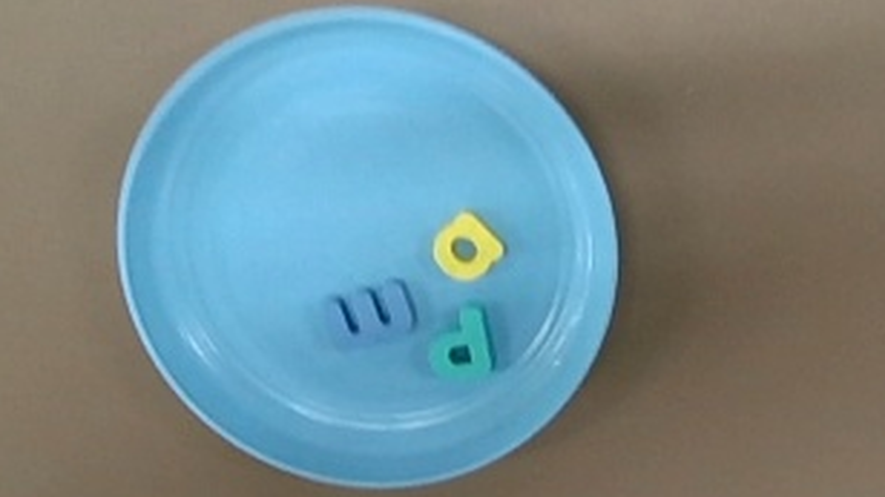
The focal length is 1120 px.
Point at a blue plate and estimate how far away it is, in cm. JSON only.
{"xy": [303, 168], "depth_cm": 44.8}
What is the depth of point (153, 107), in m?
0.45
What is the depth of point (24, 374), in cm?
48.4
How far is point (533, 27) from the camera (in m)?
0.44
